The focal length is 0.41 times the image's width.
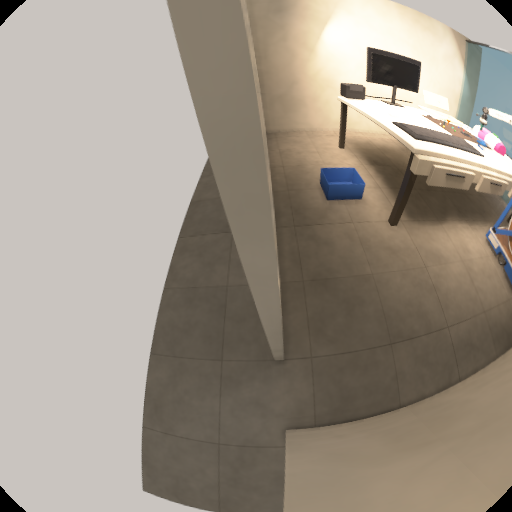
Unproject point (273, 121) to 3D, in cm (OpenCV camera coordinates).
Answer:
(28.0, -214.8, 282.6)

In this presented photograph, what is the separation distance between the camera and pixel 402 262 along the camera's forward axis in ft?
4.178

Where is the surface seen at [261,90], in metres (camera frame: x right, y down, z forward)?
(0.082, -2.469, 2.406)

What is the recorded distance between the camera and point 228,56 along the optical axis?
0.322 ft

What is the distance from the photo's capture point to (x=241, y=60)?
10.1 centimetres

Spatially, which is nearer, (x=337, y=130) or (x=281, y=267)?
(x=281, y=267)

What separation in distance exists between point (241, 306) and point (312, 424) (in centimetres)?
82.1

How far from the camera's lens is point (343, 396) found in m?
0.851

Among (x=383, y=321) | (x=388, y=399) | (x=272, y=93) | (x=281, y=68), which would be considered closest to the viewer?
(x=388, y=399)

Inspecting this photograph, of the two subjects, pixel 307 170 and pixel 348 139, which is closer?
pixel 307 170

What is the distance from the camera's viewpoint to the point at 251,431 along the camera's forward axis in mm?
804

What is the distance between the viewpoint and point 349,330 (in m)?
1.071

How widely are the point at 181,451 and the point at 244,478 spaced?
1.236ft

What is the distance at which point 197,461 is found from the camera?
696 mm

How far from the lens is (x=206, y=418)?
2.835 feet

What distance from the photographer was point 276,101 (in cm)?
254.8

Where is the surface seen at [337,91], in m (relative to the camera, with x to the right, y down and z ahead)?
(1.256, -2.535, 2.314)

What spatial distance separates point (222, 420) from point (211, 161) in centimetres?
118.9

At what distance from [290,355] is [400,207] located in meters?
1.353

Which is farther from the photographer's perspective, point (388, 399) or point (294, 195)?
point (294, 195)

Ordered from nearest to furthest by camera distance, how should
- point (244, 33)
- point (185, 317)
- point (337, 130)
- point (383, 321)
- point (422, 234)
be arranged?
1. point (244, 33)
2. point (383, 321)
3. point (185, 317)
4. point (422, 234)
5. point (337, 130)

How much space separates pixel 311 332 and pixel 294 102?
10.368 ft

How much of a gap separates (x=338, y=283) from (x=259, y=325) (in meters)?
0.572
